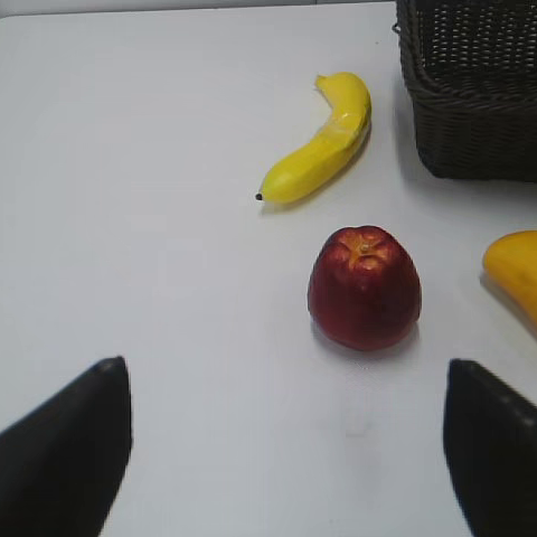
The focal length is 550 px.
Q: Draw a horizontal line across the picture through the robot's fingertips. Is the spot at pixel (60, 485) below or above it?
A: below
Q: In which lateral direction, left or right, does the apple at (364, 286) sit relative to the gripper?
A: right
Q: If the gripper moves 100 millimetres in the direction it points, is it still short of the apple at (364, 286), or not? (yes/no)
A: yes
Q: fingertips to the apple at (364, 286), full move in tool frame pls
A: 45 millimetres right, then 53 millimetres down, then 181 millimetres forward
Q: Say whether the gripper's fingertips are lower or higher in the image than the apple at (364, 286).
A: lower
